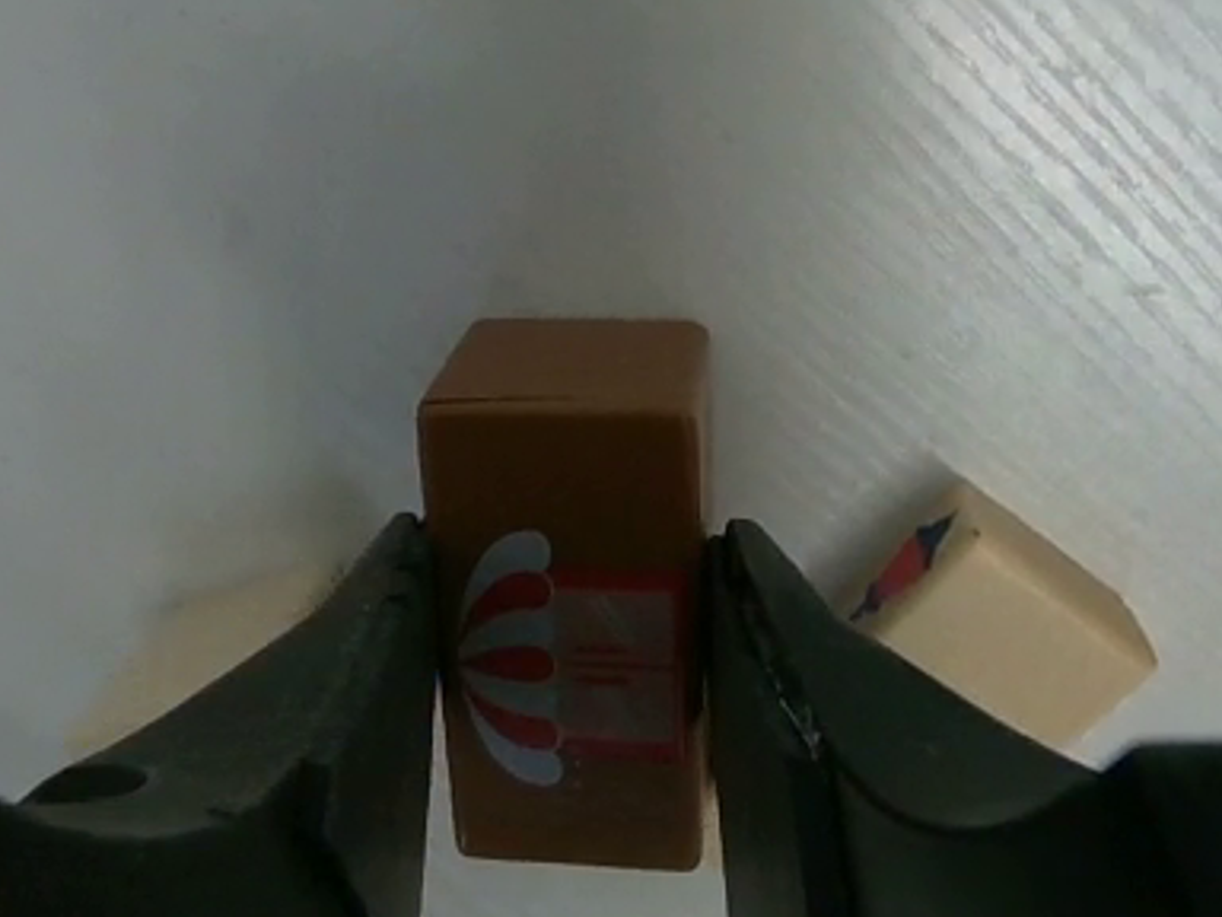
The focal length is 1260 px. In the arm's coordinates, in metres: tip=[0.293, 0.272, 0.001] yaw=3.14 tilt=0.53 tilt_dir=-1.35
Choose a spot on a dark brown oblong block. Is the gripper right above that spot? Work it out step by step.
Dark brown oblong block: at (561, 428)
Spot straight below the gripper: (571, 545)
Gap right in the image ≈ 0.002 m
Gap up in the image ≈ 0.022 m
Image right, in the arm's axes = (cos(yaw), sin(yaw)) = (cos(3.14), sin(3.14)) = (-1.000, 0.002)
Image up, in the arm's axes = (-sin(yaw), cos(yaw)) = (-0.002, -1.000)
Move = gap right * image right + gap up * image up = 0.002 * (-1.000, 0.002) + 0.022 * (-0.002, -1.000) = (-0.002, -0.022) m
Goal = tip + move = (0.293, 0.272) + (-0.002, -0.022) = (0.291, 0.250) m
Distance to move = sqrt((-0.002)^2 + (-0.022)^2) = 0.022 m
Lined up (within 0.02 m)? 0.022 >= 0.02, so no
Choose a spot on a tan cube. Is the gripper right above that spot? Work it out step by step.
Tan cube: at (978, 597)
Spot straight below the gripper: (571, 545)
Gap right in the image ≈ 0.048 m
Gap up in the image ≈ -0.005 m
Image right, in the arm's axes = (cos(yaw), sin(yaw)) = (cos(3.14), sin(3.14)) = (-1.000, 0.002)
Image up, in the arm's axes = (-sin(yaw), cos(yaw)) = (-0.002, -1.000)
Move = gap right * image right + gap up * image up = 0.048 * (-1.000, 0.002) + (-0.005) * (-0.002, -1.000) = (-0.048, 0.005) m
Goal = tip + move = (0.293, 0.272) + (-0.048, 0.005) = (0.245, 0.277) m
Distance to move = sqrt((-0.048)^2 + 0.005^2) = 0.048 m
Lined up (within 0.02 m)? 0.048 >= 0.02, so no
